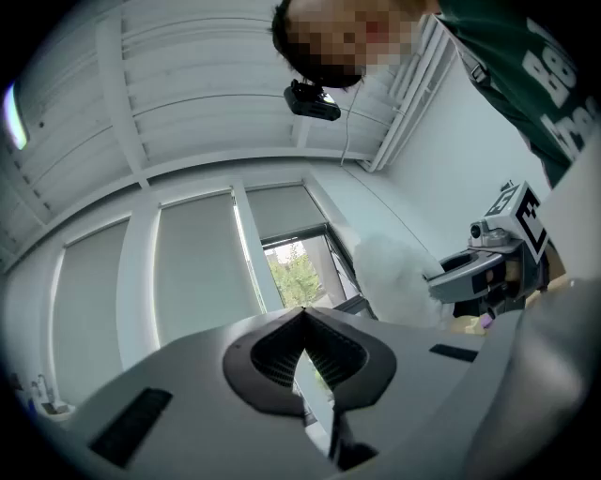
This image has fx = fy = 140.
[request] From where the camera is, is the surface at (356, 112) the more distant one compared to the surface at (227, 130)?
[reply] Yes
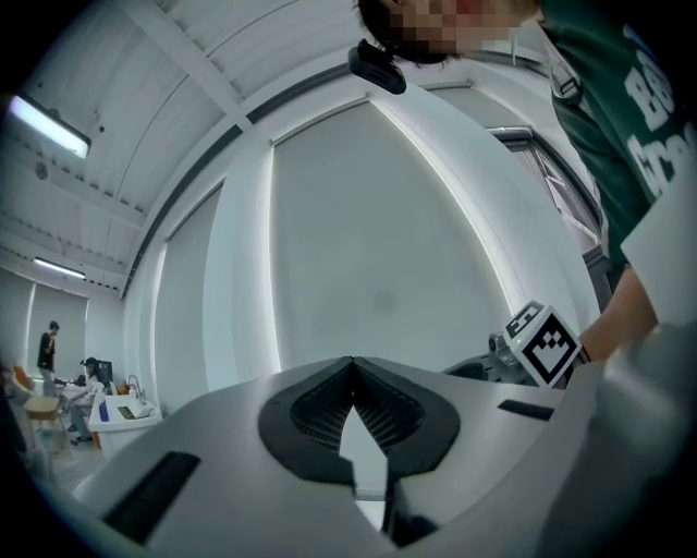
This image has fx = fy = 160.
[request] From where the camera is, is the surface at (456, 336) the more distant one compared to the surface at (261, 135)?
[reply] No
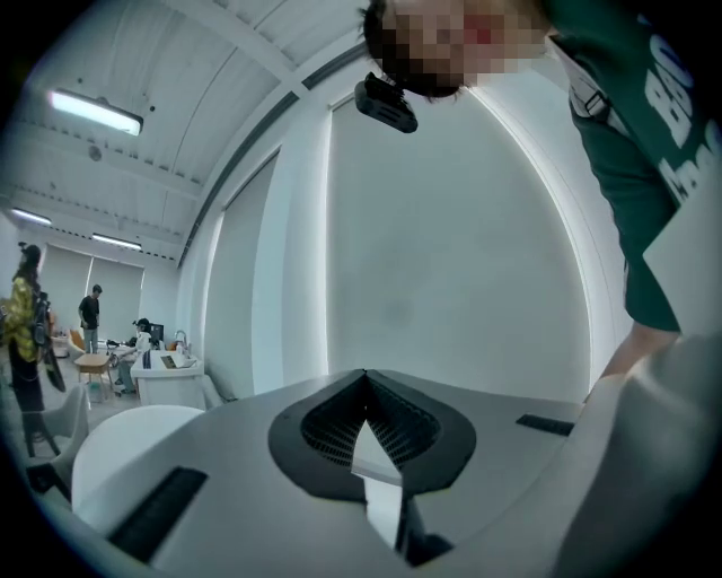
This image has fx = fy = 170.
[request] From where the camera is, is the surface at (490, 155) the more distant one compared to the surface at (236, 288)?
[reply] No
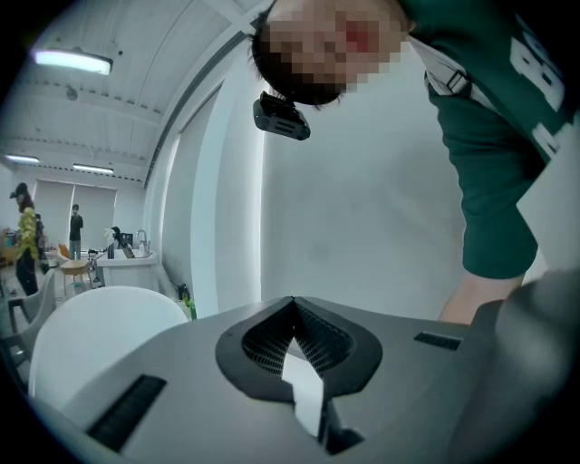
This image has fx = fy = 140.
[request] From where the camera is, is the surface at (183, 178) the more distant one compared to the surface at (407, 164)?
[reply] Yes
